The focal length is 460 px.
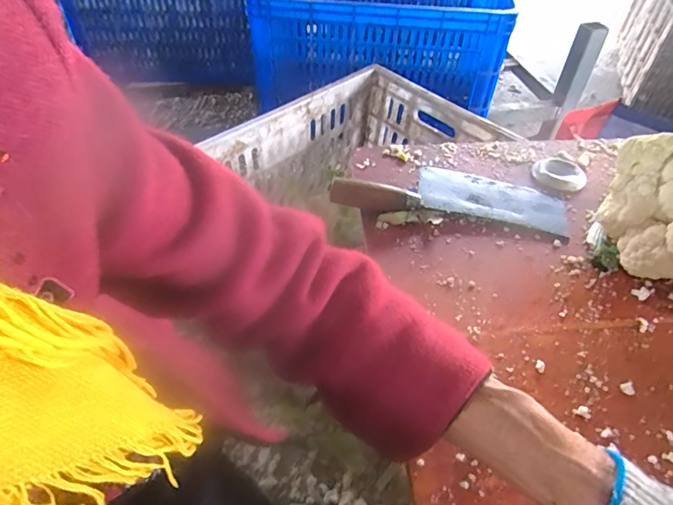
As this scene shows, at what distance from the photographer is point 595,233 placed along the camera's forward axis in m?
0.48

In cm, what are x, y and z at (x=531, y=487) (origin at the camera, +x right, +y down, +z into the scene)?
(10.4, 12.6, 24.6)

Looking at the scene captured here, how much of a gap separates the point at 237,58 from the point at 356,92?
414 millimetres

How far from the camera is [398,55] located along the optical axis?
86.5 centimetres

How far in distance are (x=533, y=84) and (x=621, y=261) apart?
932 millimetres

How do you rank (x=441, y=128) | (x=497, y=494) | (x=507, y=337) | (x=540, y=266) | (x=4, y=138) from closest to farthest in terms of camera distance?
(x=4, y=138) < (x=497, y=494) < (x=507, y=337) < (x=540, y=266) < (x=441, y=128)

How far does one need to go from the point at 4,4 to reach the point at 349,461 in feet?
2.09

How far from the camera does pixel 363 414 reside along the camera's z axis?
298 mm

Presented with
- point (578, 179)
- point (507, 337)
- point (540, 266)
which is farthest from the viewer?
point (578, 179)

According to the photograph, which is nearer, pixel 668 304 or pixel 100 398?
pixel 100 398

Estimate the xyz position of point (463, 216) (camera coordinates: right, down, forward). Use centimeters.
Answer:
(13.9, -4.0, 50.4)

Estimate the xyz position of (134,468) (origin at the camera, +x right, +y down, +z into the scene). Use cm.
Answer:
(-7.6, 8.1, 17.1)

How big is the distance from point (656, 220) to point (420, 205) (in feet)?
0.71

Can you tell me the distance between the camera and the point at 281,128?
0.76 meters

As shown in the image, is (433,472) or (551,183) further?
(551,183)

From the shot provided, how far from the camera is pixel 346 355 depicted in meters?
0.29

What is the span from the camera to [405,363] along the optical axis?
27.4cm

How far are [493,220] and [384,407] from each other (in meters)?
0.29

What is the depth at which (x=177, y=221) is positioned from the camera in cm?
23.9

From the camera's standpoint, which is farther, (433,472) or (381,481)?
(381,481)

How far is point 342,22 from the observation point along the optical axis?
0.84 m

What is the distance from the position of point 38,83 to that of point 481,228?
426mm

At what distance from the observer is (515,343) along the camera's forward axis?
1.287ft
